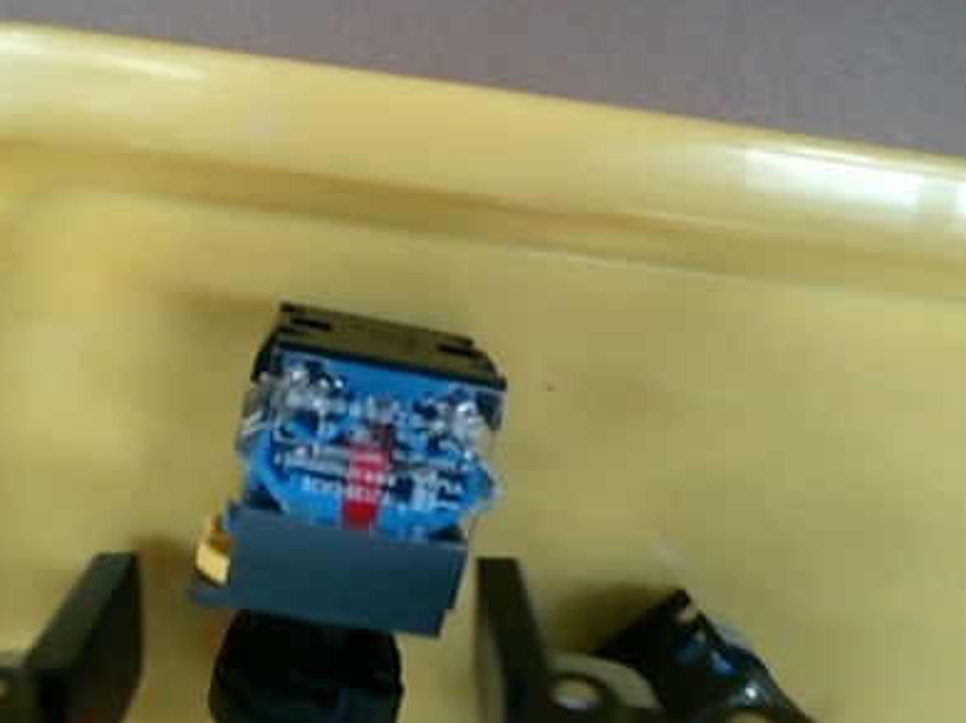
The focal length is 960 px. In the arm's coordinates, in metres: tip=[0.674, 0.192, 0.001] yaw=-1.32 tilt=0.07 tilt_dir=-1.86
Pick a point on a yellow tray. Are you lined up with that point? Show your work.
Yellow tray: pixel (833, 387)
Going straight down, the gripper lands at: (312, 605)
Error right in the picture ≈ 0.093 m
Error up in the picture ≈ 0.035 m
Picture right, in the arm's axes = (cos(yaw), sin(yaw)) = (cos(-1.32), sin(-1.32)) = (0.248, -0.969)
Picture up, in the arm's axes = (-sin(yaw), cos(yaw)) = (0.969, 0.248)
Move = error right × picture right + error up × picture up = 0.093 × (0.248, -0.969) + 0.035 × (0.969, 0.248) = (0.057, -0.081) m
New position = tip + move = (0.674, 0.192) + (0.057, -0.081) = (0.731, 0.111) m
Length of the move = √(0.057² + (-0.081)²) = 0.099 m
Lined up (within 0.02 m)? 0.099 ≥ 0.02, so no
